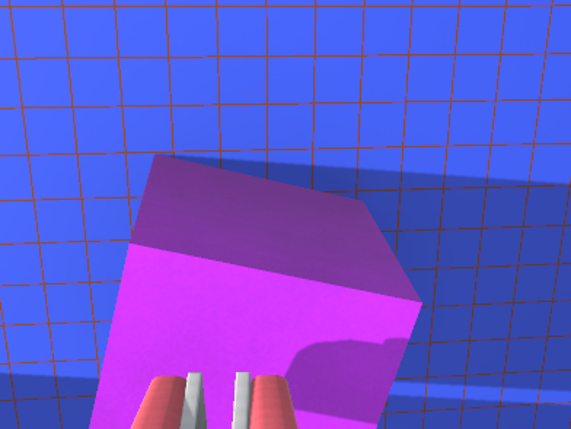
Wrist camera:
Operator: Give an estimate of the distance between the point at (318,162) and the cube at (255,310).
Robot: Approximately 2.2 inches.
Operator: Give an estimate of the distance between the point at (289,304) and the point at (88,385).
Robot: Approximately 3.4 inches.
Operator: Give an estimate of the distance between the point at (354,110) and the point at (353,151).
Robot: Approximately 0.4 inches.
